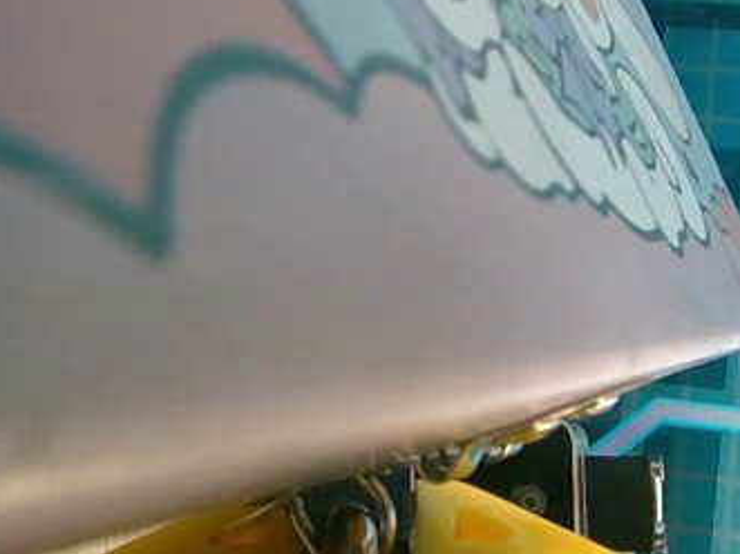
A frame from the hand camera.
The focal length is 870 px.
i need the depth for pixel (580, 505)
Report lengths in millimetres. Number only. 218
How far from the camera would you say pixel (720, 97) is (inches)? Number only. 25.0
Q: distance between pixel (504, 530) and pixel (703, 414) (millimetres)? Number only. 601
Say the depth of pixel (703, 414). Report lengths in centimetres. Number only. 63.3
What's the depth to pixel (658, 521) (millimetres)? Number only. 221
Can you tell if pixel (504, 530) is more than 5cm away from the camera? yep
